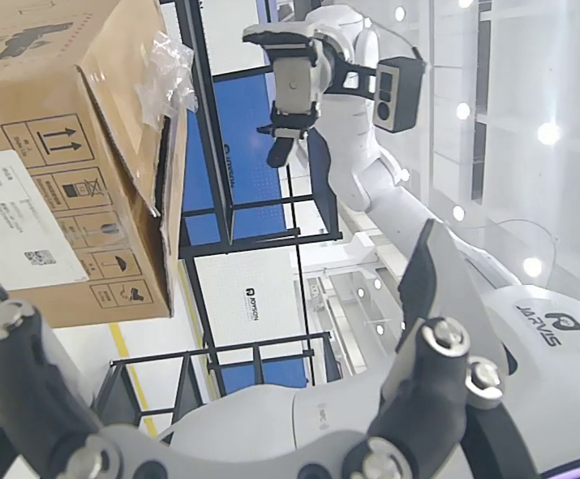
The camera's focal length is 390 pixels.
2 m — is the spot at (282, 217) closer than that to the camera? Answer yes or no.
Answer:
no
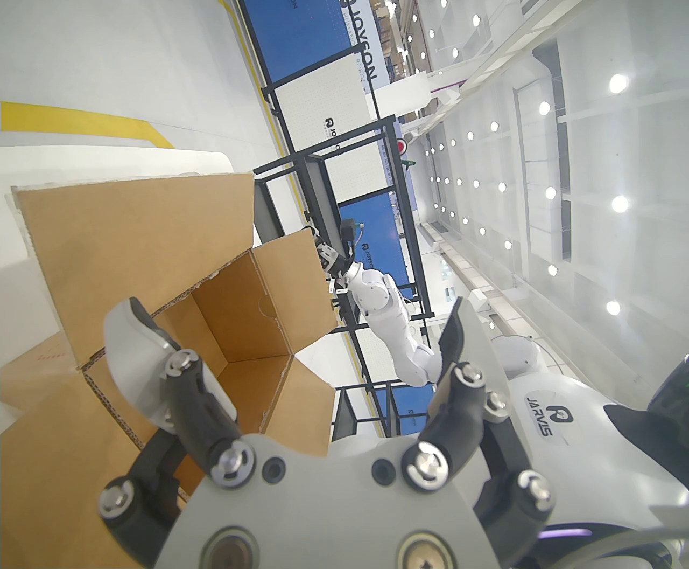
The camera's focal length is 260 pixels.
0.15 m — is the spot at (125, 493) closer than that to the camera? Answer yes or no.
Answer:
yes
